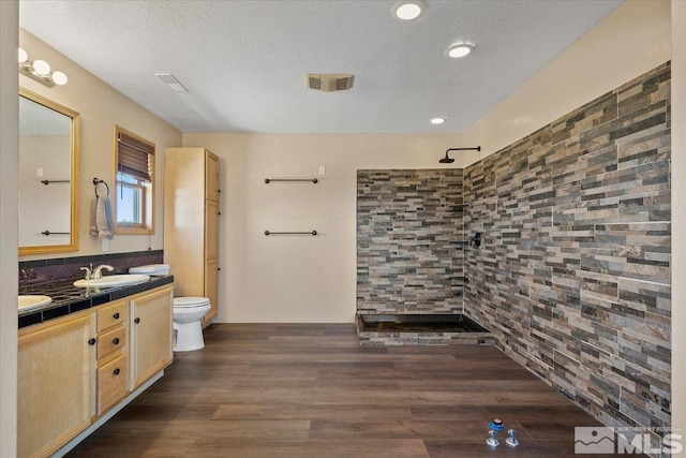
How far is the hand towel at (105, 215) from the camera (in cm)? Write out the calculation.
Edge pixels: (103, 196), (105, 239)
Physical size: about 34.0 cm
Apparent size = sqrt((105 - 103)^2 + (239 - 196)^2) = 43 px
Focal length: about 320 px
Depth = focal length * physical size / apparent size = 320 * 34.0 / 43 = 253.0 cm
